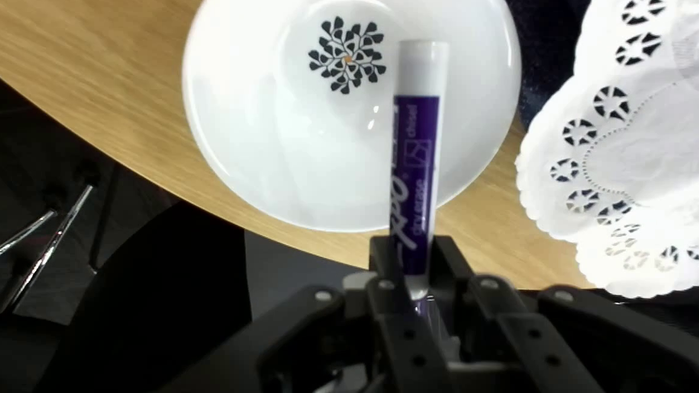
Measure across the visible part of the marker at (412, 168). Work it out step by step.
Real size ≈ 1.6 cm
Edge pixels: (391, 167), (438, 171)
Size in the image = √((438 − 391)² + (171 − 167)²) = 47 px
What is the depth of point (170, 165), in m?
0.293
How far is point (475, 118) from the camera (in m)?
0.209
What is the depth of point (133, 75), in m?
0.250
